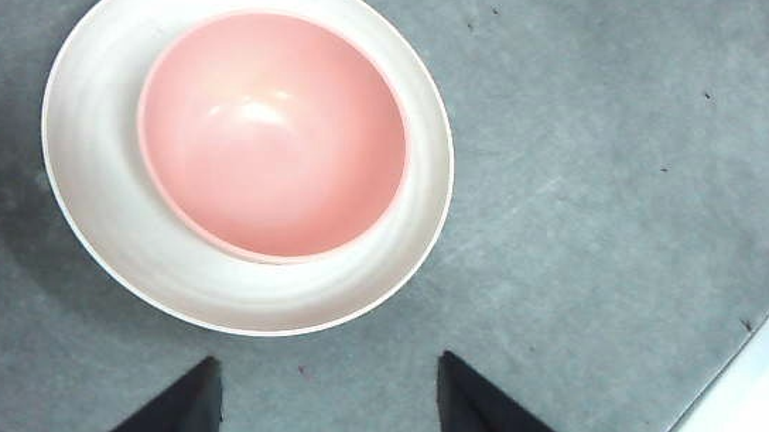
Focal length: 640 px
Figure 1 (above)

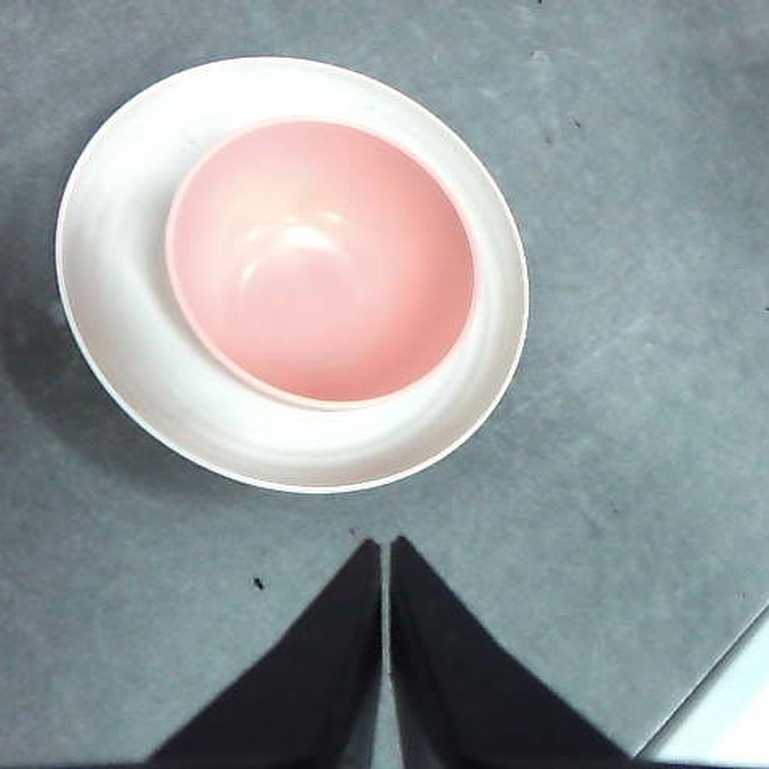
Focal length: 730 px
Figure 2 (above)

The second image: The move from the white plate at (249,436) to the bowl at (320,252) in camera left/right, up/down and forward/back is 0.023 meters right, 0.081 meters up and 0.048 meters forward.
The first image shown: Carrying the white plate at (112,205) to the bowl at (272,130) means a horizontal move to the right in the frame.
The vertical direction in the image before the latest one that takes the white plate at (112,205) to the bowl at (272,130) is up.
